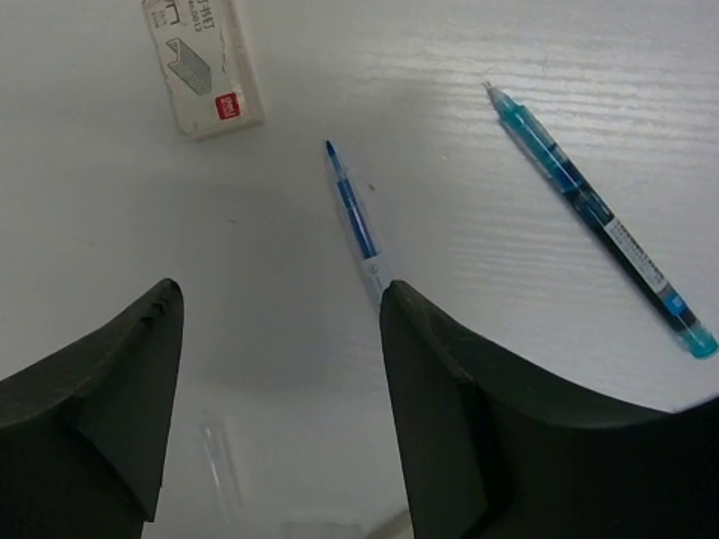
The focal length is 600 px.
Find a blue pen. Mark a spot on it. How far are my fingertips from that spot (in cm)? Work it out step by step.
Where the fingertips would meet: at (280, 293), depth: about 14.9 cm
Blue pen: at (527, 132), depth: about 20.5 cm
Ahead = object depth - fingertip depth = 20.5 - 14.9 = 5.6 cm
Right of the fingertips: about 8.5 cm
Down from the fingertips: about -4.7 cm
Total distance = sqrt(ahead^2 + right^2 + down^2) = sqrt(5.6^2 + 8.5^2 + (-4.7)^2) = 11.2 cm
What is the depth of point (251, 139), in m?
0.228
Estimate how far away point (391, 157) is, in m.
0.219
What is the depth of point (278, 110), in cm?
22.4
